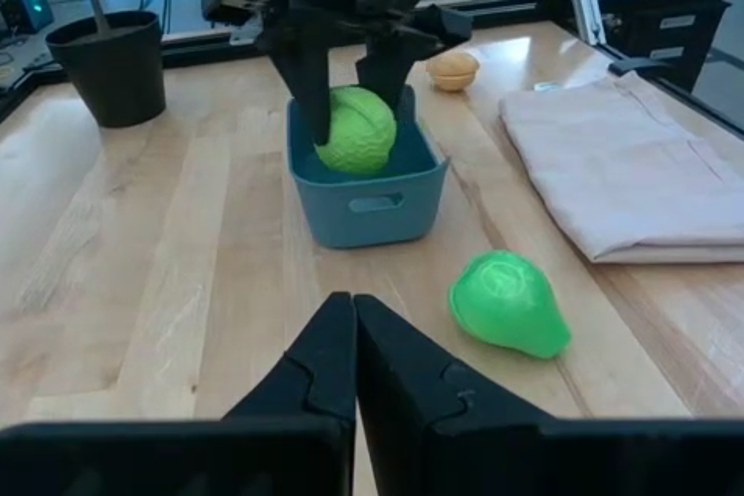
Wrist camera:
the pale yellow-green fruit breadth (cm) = 4
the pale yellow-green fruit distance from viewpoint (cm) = 31
